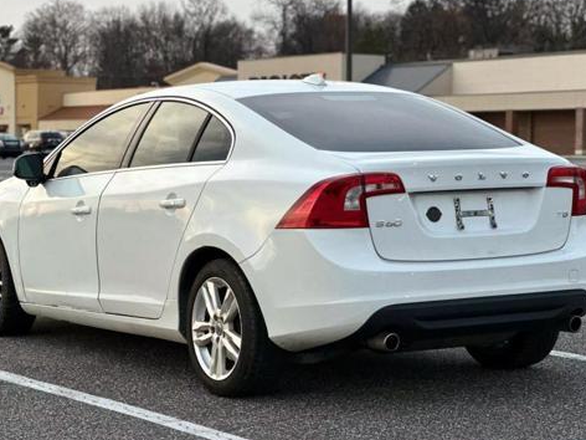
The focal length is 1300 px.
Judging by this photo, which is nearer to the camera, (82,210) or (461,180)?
(461,180)

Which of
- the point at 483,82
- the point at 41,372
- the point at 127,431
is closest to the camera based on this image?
the point at 127,431

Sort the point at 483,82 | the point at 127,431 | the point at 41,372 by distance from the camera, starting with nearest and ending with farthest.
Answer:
the point at 127,431 → the point at 41,372 → the point at 483,82

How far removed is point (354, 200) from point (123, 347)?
2651 mm

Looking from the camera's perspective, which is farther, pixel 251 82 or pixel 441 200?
pixel 251 82

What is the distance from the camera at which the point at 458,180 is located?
6.15 meters

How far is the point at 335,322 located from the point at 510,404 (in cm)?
103

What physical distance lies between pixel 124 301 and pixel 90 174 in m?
0.93

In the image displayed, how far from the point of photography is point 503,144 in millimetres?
6793

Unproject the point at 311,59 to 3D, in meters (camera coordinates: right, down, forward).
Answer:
(1.09, -9.75, 78.93)

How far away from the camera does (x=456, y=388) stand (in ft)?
21.9

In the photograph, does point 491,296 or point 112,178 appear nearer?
point 491,296

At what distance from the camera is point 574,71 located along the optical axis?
7255 centimetres

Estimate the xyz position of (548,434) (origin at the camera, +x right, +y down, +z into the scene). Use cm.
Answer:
(111, 93, 564)

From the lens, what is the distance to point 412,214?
605 cm

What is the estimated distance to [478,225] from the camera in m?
6.22

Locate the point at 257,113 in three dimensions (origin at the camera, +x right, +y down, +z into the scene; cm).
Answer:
(-18, -55, 671)

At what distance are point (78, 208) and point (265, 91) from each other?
1346mm

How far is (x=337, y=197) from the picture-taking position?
594 centimetres

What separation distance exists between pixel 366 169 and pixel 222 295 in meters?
1.02

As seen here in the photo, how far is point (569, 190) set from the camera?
6.59 meters

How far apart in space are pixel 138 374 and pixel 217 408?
3.45 ft

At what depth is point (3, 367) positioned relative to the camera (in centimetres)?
731
